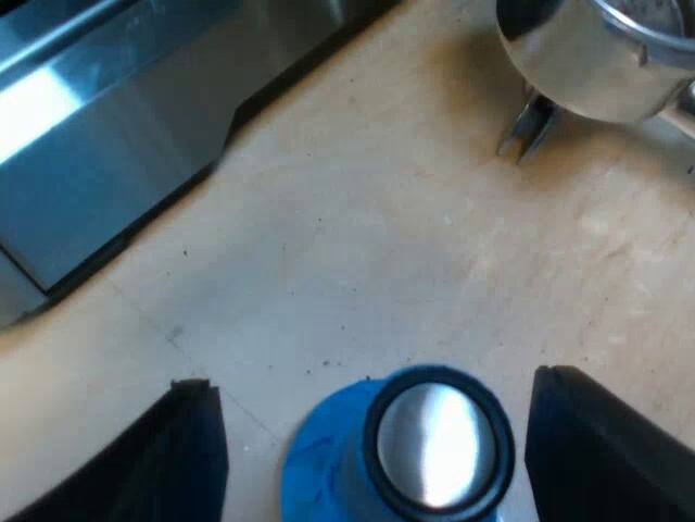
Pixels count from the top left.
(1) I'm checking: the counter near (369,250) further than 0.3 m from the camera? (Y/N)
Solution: N.
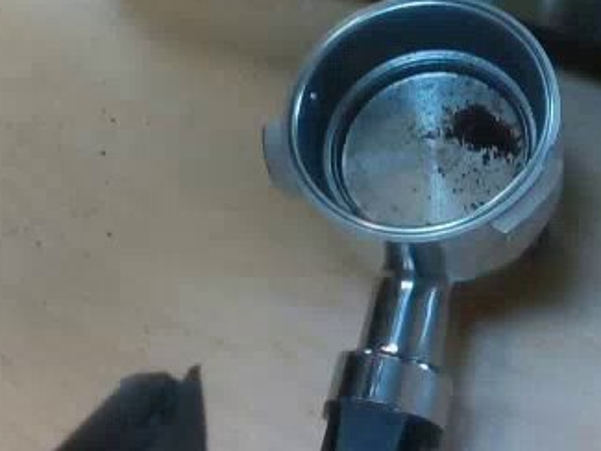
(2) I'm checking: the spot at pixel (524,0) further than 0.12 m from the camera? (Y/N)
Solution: Y.
